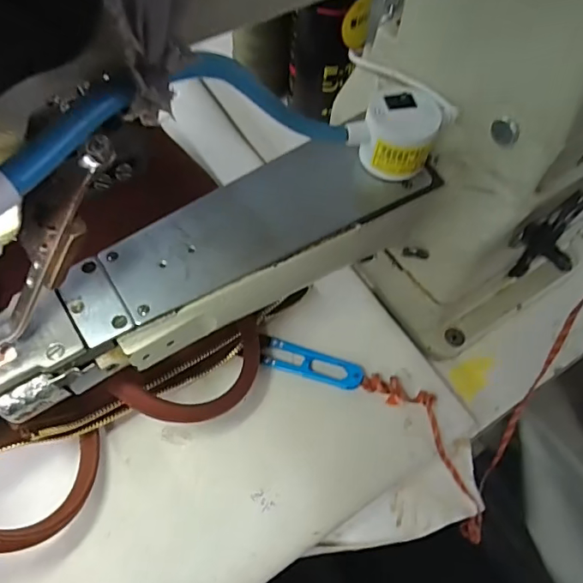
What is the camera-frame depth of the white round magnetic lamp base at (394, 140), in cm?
25.6
